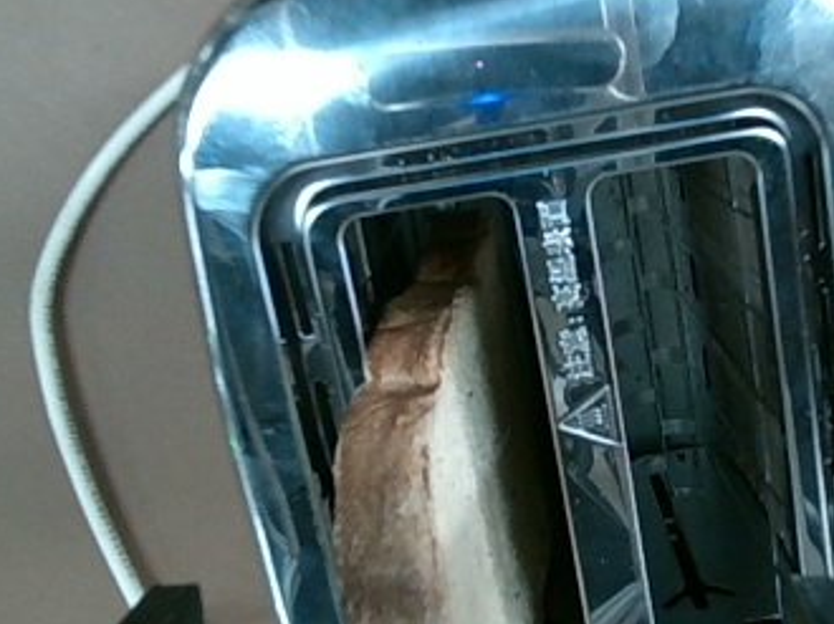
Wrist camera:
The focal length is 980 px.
Measuring how far the bread slice located at (443, 430) is from the toaster located at (630, 77), with the tape's end hooked on the bread slice located at (443, 430), which way does the tape run across the photo: left or right?
=> right
If the toaster located at (630, 77) is towed to the left on screen, is it being pulled toward the bread slice located at (443, 430)?
=> yes
